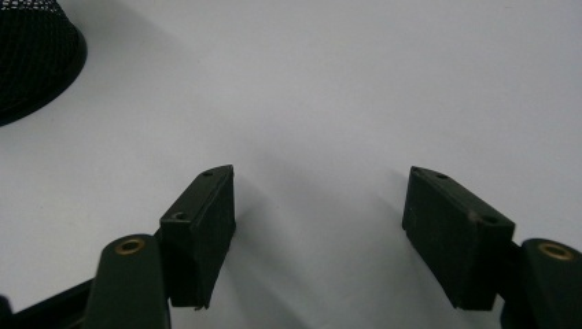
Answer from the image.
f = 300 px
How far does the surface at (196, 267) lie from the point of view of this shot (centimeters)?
The surface at (196, 267) sits about 6.2 centimeters away.
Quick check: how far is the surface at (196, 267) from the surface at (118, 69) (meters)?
Somewhere around 0.129 meters.
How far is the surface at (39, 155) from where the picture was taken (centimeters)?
About 12.2 centimeters.
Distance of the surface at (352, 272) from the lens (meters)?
0.097 meters or so.
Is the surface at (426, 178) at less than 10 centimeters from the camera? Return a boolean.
true
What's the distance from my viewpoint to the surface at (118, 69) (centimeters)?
I'd say 14.8 centimeters.
